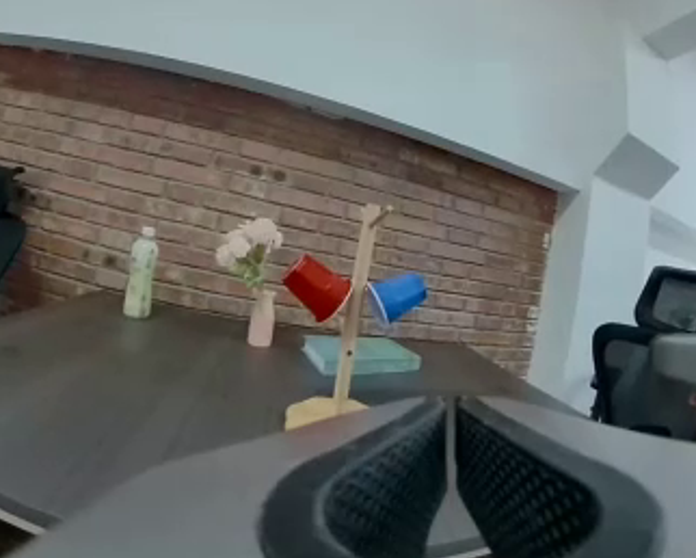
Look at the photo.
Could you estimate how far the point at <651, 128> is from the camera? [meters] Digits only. 0.778
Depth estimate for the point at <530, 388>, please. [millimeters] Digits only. 731
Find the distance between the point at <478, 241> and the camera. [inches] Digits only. 43.4
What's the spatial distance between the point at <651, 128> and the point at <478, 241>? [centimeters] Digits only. 82.5
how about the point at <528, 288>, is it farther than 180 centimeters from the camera No
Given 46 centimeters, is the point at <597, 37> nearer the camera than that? No
